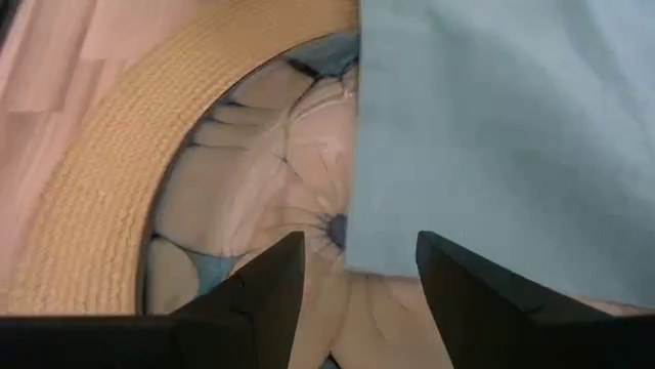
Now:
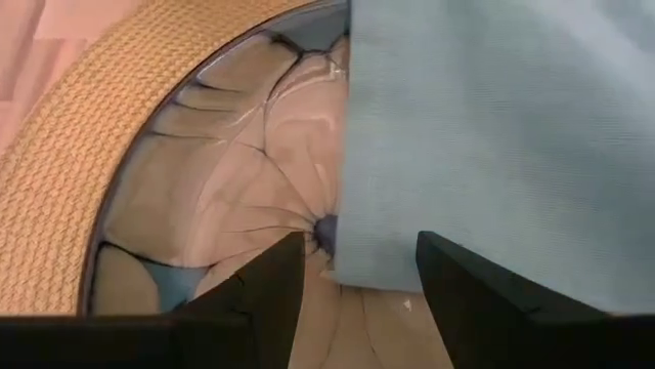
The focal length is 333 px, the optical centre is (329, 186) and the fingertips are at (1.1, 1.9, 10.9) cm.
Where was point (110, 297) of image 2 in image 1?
[158, 281]
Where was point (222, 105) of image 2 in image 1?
[251, 120]
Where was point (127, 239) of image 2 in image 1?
[173, 232]
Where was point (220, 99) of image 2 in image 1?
[249, 116]
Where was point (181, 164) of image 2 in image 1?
[218, 170]
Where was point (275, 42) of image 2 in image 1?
[295, 67]
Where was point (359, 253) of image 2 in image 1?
[366, 248]
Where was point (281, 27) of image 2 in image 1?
[301, 54]
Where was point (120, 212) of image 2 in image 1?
[167, 210]
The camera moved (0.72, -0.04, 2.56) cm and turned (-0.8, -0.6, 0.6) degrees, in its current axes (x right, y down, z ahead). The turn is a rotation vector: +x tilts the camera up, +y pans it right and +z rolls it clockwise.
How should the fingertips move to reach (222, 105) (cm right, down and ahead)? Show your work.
In image 1: (251, 120)
Lens distortion: small
Corrected for the turn = (251, 120) rotated by (0.8, 0.6, -0.6) degrees = (254, 116)
Parallax in x = 254 - 222 = 32 px
Pixels from centre = 254 - 329 = -75 px
Depth = (focal length * move right - pixels from centre * move ahead) / parallax = (333 * 0.72 - (-75) * 2.56) / 32 = (239.76 - (-192)) / 32 = 431.76 / 32 = 13.5 cm
Right of the camera = (x - centre x) * depth / focal length = (222 - 329) * 13.5 / 333 = -4.3 cm
Down from the camera = (y - centre y) * depth / focal length = (105 - 186) * 13.5 / 333 = -3.3 cm
From the fingertips = (right, down, depth) - fingertips = (-4.3, -3.3, 13.5) - (1.1, 1.9, 10.9) = (-5.4, -5.2, 2.6) cm
Between the fingers? no
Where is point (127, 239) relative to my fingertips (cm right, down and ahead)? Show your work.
In image 1: (173, 232)
Lens distortion: small
Corrected for the turn = (173, 232) rotated by (0.8, 0.6, -0.6) degrees = (178, 229)
Parallax in x = 178 - 127 = 51 px
Pixels from centre = 178 - 329 = -151 px
Depth = (focal length * move right - pixels from centre * move ahead) / parallax = (333 * 0.72 - (-151) * 2.56) / 51 = (239.76 - (-386.56)) / 51 = 626.32 / 51 = 12.3 cm
Right of the camera = (x - centre x) * depth / focal length = (127 - 329) * 12.3 / 333 = -7.5 cm
Down from the camera = (y - centre y) * depth / focal length = (239 - 186) * 12.3 / 333 = 2.0 cm
From the fingertips = (right, down, depth) - fingertips = (-7.5, 2.0, 12.3) - (1.1, 1.9, 10.9) = (-8.6, 0.1, 1.4) cm
Between the fingers? no
